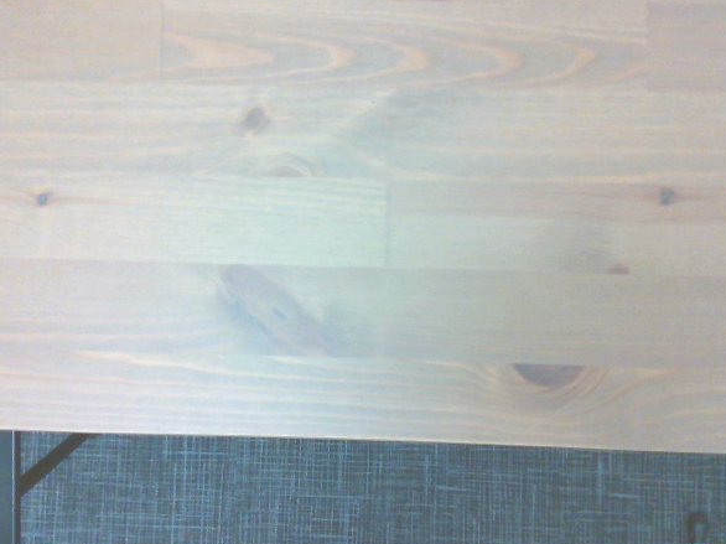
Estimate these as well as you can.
Point [677, 1] appears at a camera distance of 38 cm.
Seen from the camera, point [721, 450] lies at a depth of 37 cm.
Point [487, 89] sits 38 cm from the camera.
The actual distance between point [627, 77] and point [721, 450] is close to 19 cm.
Seen from the camera, point [253, 392] lies at a depth of 38 cm.
Relative to the camera, point [185, 408] sits at a depth of 38 cm.
